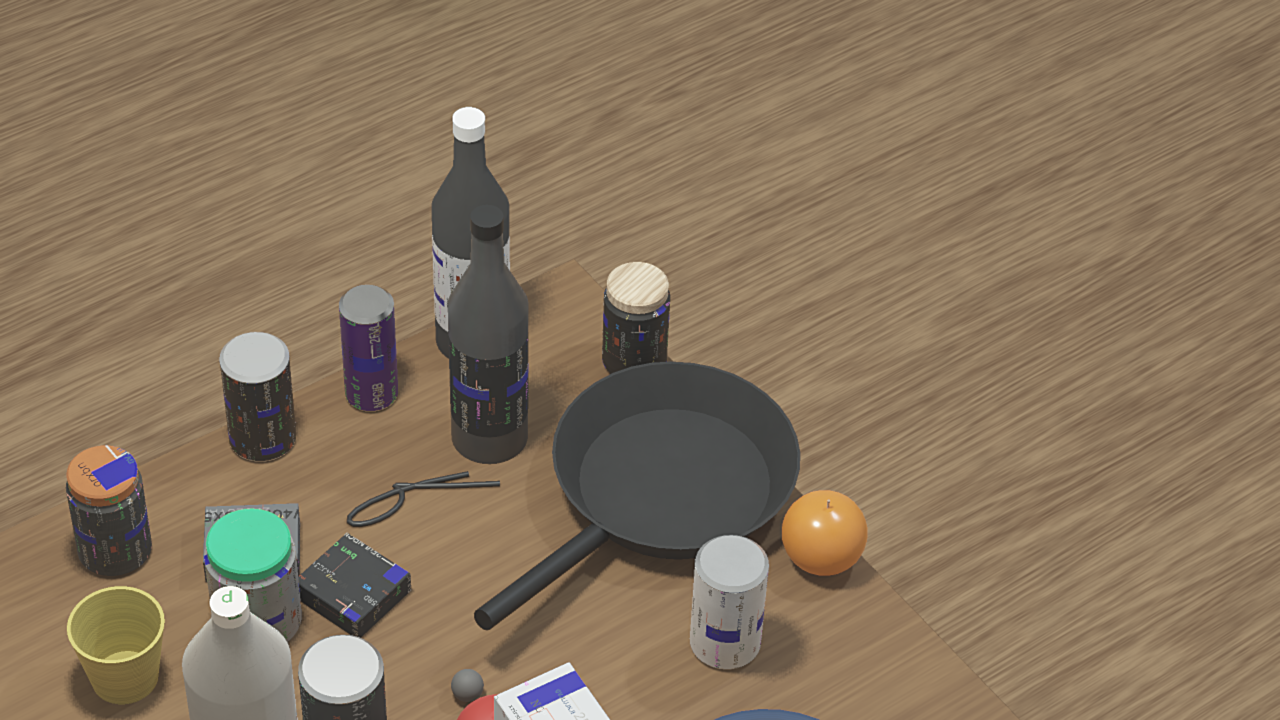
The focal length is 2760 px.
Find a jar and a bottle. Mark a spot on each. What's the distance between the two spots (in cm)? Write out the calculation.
Jar: pixel (108, 510), depth ≈ 251.9 cm
Bottle: pixel (488, 349), depth ≈ 258.1 cm
Offset in the image plane ≈ 37.4 cm
Depth offset = 258.1 − 251.9 = 6.2 cm
Straight-line distance = √(offset in the image plane² + depth offset²) = √(37.4² + 6.2²) = 37.9 cm
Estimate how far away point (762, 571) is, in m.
2.464
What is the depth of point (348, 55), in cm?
452.1
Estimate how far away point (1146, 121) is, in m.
4.471
